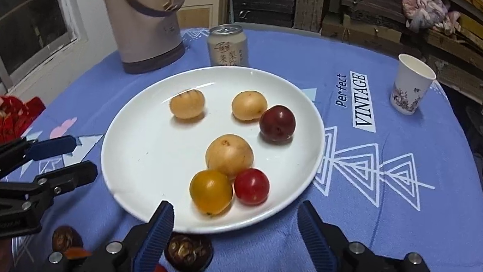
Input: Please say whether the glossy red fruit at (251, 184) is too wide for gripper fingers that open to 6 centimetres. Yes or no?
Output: No
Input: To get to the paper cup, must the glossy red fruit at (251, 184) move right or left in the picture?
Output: Right
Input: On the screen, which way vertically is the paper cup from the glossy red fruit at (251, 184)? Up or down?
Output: Up
